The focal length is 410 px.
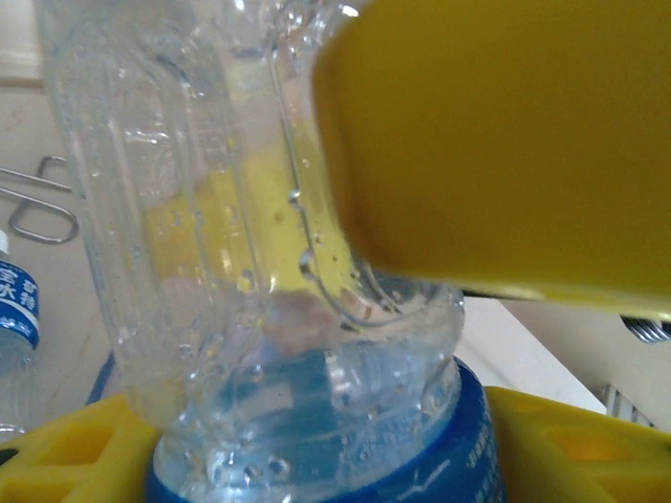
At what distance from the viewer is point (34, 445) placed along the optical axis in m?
0.065

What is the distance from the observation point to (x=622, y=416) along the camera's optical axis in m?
0.576

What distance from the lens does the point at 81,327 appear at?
30.2cm

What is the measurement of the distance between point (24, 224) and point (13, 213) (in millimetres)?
15

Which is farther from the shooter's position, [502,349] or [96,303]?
[502,349]

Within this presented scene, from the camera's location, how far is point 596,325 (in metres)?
0.616

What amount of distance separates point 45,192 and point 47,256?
0.245ft

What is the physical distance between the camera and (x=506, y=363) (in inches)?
20.86

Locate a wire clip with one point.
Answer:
(37, 204)

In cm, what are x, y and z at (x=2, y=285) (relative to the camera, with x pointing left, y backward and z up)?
(19.4, -23.7, -2.0)

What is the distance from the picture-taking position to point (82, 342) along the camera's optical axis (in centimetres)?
29.5

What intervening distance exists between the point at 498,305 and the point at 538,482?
1.964 ft

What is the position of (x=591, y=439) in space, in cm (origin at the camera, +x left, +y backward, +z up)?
(-4.3, -6.9, -3.2)

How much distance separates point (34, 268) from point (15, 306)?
0.094m

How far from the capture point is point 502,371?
51.4cm

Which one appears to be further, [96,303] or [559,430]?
[96,303]

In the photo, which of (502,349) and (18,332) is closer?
(18,332)

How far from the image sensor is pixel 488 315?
58.7 centimetres
